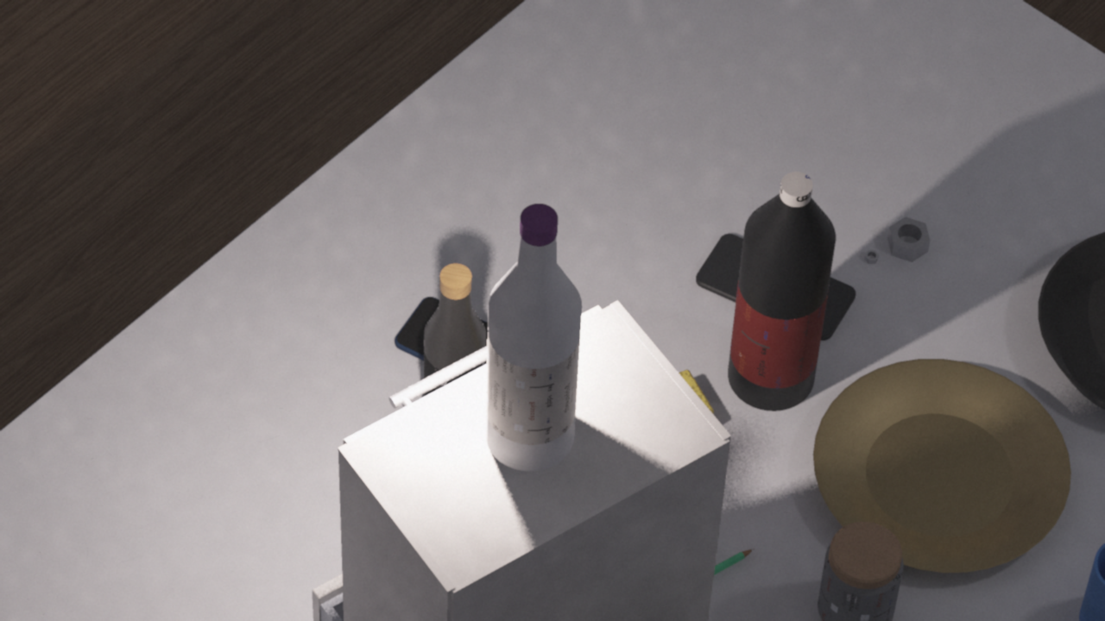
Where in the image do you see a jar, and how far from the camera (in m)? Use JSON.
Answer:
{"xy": [861, 574], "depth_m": 3.384}

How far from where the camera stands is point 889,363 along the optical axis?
144.06 inches

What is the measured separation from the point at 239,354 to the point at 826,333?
0.594 meters

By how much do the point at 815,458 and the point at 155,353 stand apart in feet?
2.201

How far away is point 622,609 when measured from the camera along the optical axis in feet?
10.501

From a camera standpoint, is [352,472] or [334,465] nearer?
[352,472]

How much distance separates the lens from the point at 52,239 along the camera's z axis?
4708 millimetres

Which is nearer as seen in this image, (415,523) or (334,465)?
(415,523)

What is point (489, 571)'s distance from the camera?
3002mm

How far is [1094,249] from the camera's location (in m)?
3.710

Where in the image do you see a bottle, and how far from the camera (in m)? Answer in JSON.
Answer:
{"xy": [781, 298], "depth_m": 3.468}

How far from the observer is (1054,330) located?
3672 millimetres

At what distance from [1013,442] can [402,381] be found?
612 millimetres

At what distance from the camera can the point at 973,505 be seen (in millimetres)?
3555

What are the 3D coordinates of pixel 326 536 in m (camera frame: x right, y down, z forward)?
(-0.220, 0.220, 3.517)

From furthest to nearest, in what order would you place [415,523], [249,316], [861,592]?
[249,316], [861,592], [415,523]

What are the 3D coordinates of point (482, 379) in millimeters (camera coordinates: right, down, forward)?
(-61, 59, 3118)

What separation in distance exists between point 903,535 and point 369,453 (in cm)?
68.4

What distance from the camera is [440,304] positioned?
135.67 inches
